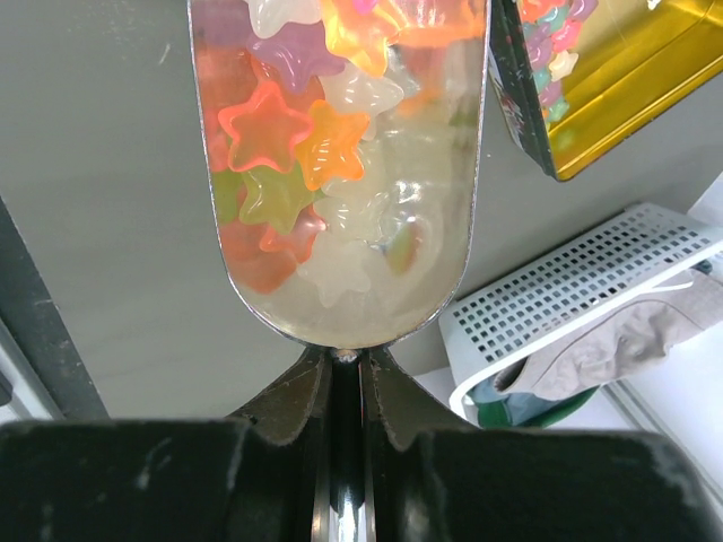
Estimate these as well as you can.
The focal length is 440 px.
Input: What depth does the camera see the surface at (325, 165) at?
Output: 9.5 centimeters
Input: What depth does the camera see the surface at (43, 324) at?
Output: 31.2 centimeters
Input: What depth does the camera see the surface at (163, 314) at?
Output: 34.4 centimeters
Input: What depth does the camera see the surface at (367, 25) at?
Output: 9.0 centimeters
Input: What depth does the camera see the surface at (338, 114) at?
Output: 9.4 centimeters
